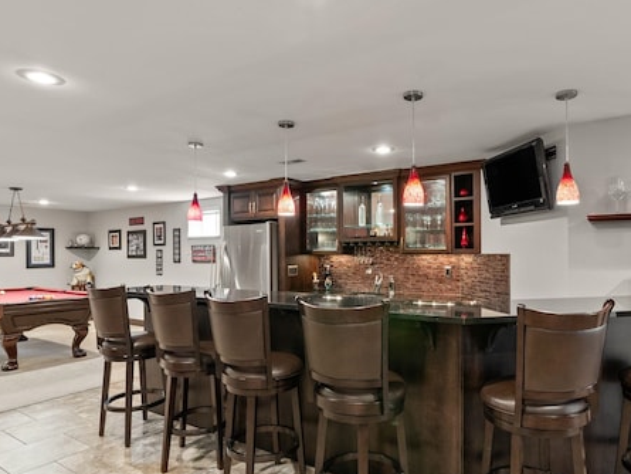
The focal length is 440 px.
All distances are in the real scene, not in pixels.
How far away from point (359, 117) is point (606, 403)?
2417mm

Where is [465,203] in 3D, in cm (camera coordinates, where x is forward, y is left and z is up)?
(474, -165, 36)

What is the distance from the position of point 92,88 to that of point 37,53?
46 cm

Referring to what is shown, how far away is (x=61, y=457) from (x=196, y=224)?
5.22 meters

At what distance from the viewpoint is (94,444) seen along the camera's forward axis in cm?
326

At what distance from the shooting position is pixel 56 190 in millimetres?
6974

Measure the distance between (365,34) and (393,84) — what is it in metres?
0.62

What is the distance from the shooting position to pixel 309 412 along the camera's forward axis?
9.07 feet

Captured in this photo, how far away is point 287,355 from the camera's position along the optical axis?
2596 mm

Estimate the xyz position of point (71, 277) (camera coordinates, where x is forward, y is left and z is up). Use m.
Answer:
(9.77, 5.01, -0.86)

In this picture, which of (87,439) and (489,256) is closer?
(87,439)

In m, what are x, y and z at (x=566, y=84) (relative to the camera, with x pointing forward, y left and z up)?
(2.53, -1.49, 0.90)

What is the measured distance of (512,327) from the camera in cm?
218

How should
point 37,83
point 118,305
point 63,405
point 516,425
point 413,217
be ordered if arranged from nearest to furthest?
point 516,425 < point 37,83 < point 118,305 < point 63,405 < point 413,217

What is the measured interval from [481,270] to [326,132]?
2287 mm

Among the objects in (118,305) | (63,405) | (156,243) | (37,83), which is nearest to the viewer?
(37,83)

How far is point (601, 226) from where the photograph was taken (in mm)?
3060

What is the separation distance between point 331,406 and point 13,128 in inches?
131

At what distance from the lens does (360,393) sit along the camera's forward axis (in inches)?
78.5

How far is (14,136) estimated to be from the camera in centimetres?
395

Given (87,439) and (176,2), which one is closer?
(176,2)

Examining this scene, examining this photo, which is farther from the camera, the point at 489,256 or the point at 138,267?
the point at 138,267

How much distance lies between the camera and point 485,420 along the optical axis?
2.05 meters
